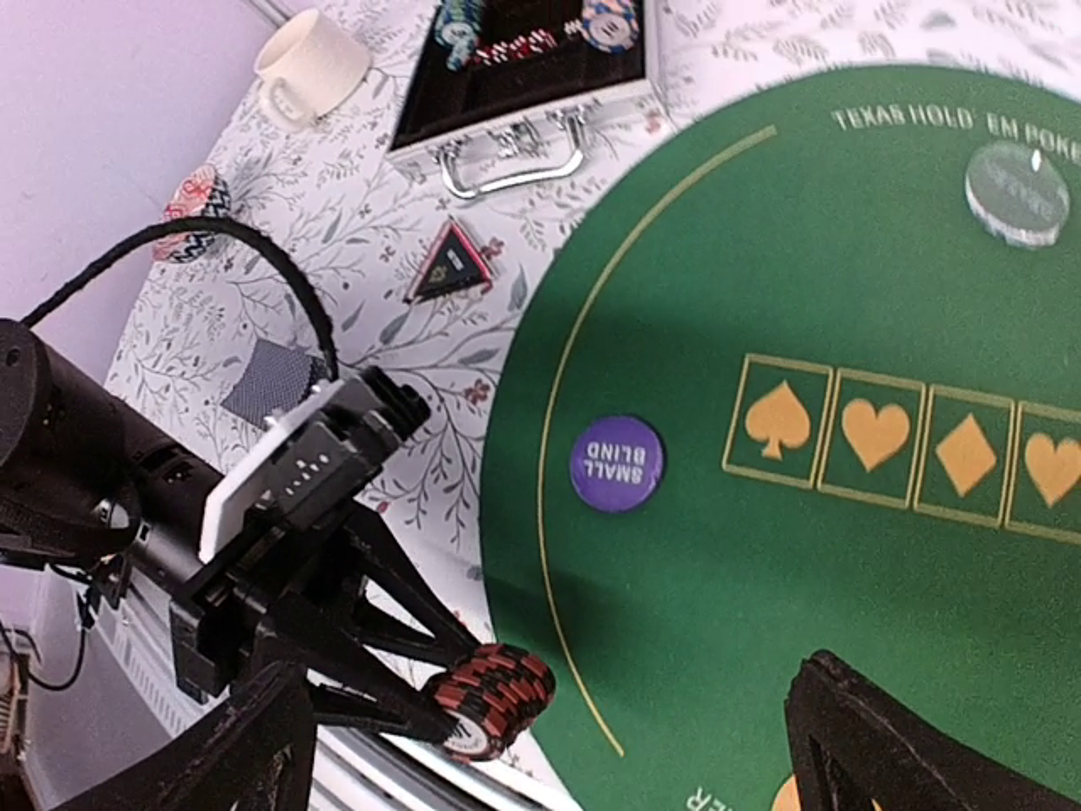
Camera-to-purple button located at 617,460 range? The range from the camera to the purple button located at 617,460 is 10.7 in.
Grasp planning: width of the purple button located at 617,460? The true width of the purple button located at 617,460 is 1.8 in.
